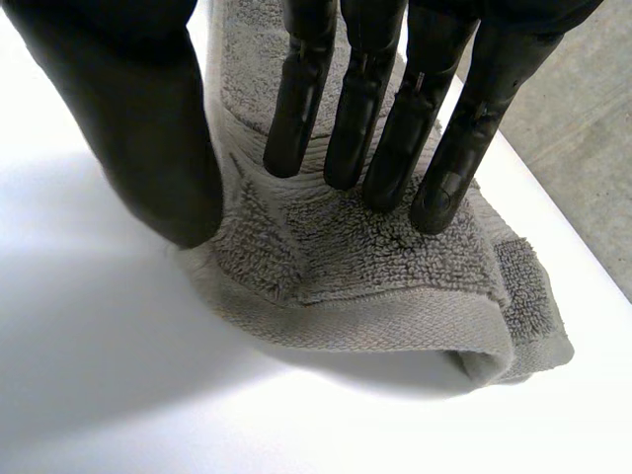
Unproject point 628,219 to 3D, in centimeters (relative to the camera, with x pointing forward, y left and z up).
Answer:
(57.8, -47.4, 2.1)

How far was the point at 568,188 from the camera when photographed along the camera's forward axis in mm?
634

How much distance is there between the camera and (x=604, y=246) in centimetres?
59.8

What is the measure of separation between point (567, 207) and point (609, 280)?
5.17 inches

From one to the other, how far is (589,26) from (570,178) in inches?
9.60

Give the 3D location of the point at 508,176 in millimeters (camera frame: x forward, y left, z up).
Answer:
(600, -303, 89)

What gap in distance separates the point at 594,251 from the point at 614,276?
4.4 centimetres

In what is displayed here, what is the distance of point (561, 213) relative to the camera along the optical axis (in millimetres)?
635

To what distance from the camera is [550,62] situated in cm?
65.6

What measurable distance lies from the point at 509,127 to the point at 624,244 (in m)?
0.266

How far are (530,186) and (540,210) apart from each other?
0.058m

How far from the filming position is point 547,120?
0.658 m

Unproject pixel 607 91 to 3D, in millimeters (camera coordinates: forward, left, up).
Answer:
(599, -460, 222)

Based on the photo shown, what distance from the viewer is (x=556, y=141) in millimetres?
649

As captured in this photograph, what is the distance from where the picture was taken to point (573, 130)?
0.631 meters

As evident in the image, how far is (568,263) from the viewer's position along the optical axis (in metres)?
0.527

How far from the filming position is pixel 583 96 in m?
0.622
